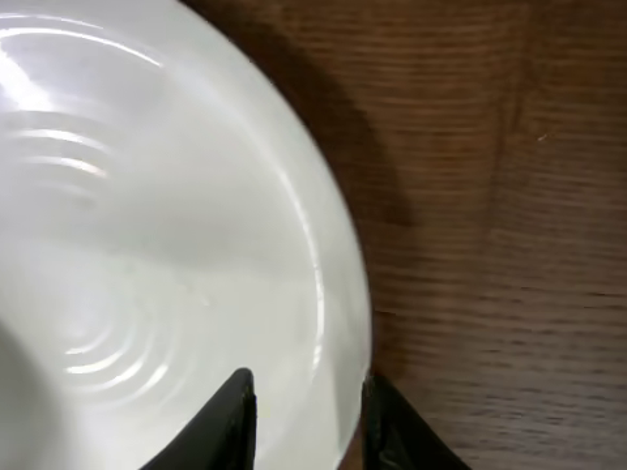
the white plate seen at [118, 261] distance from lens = 12 centimetres.
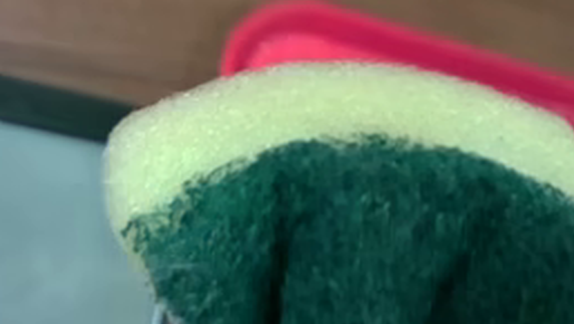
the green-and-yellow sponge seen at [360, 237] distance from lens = 7 centimetres.
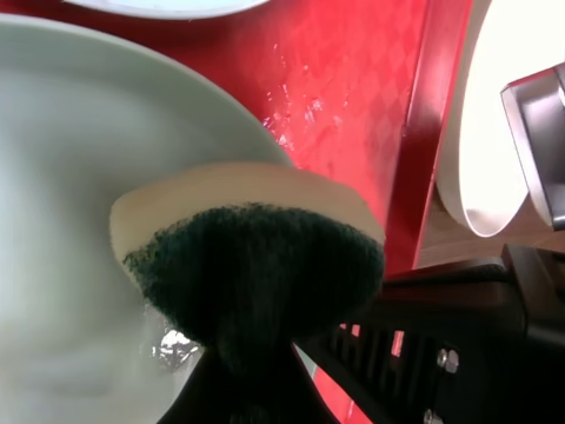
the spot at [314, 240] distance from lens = 7 centimetres.
